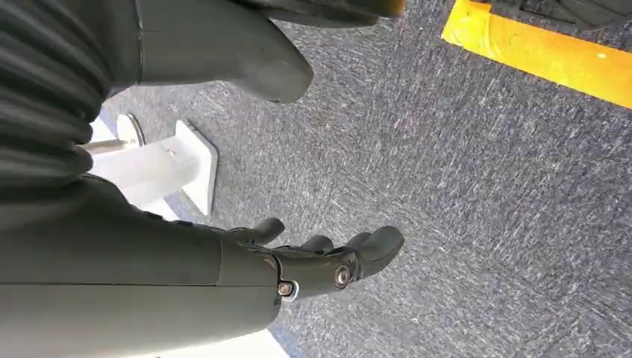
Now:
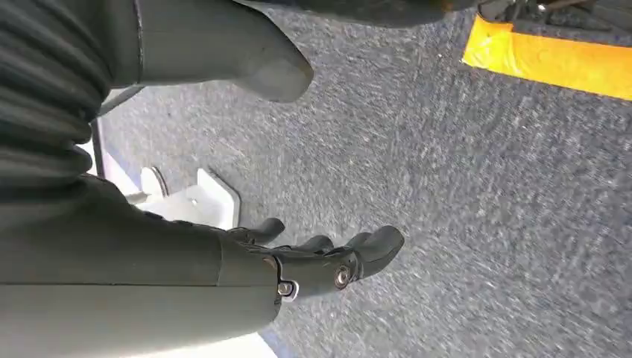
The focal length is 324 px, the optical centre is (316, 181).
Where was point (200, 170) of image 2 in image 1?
[179, 121]
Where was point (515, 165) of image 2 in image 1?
[476, 143]
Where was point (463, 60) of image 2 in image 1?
[442, 35]
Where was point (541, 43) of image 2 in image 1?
[514, 28]
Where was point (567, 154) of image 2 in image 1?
[522, 137]
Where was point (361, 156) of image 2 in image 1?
[338, 121]
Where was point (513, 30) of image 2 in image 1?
[491, 11]
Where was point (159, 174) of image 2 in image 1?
[136, 122]
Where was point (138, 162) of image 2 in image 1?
[115, 108]
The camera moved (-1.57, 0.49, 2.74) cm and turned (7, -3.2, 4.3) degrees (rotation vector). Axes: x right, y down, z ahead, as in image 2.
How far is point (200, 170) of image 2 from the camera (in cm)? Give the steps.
Match in image 1: (179, 121)
Lens distortion: small
Without the rotation = (179, 121) rotated by (-7, 3.2, -4.3) degrees = (199, 171)
Shift in x = 199 - 200 = -1 px, too small to triangulate
Estimated depth ≈ 123.2 cm
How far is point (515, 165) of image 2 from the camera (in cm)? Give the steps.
Match in image 1: (476, 143)
Lens distortion: small
Without the rotation = (476, 143) rotated by (-7, 3.2, -4.3) degrees = (496, 169)
Shift in x = 496 - 515 = -19 px
Pixels from centre = 496 - 316 = 180 px
Depth = (focal length × move right - pixels from centre × move ahead) / shift = (324 × (-1.57) - 180 × 2.74) / (-19) = (-508.68 - 493.2) / (-19) = -1001.88 / (-19) = 52.7 cm
